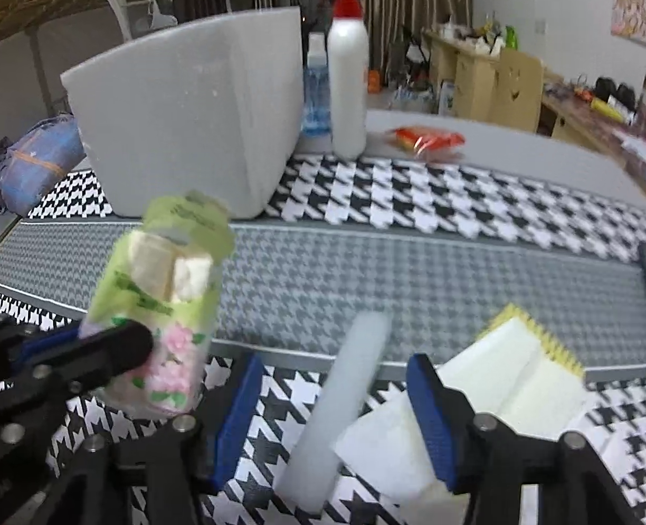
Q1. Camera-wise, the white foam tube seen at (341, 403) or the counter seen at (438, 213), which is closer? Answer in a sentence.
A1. In this photo, of the white foam tube seen at (341, 403) and the counter seen at (438, 213), the one closer to the camera is the white foam tube.

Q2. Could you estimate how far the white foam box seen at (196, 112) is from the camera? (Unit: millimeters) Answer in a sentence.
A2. In this image, the depth of the white foam box seen at (196, 112) is roughly 193 mm.

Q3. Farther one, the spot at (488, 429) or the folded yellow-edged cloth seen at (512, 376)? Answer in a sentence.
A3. Of the pair the spot at (488, 429) and the folded yellow-edged cloth seen at (512, 376), the one farther out is the folded yellow-edged cloth seen at (512, 376).

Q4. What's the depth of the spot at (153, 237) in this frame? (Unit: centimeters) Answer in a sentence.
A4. Along the camera's viewing axis, the spot at (153, 237) is 11.5 cm out.

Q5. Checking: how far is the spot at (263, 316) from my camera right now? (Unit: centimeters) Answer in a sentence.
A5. Relative to the camera, the spot at (263, 316) sits at a depth of 19.1 cm.

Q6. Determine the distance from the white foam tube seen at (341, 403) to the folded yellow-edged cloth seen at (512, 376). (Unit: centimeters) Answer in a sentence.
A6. The white foam tube seen at (341, 403) and the folded yellow-edged cloth seen at (512, 376) sit about 8.5 cm from each other.

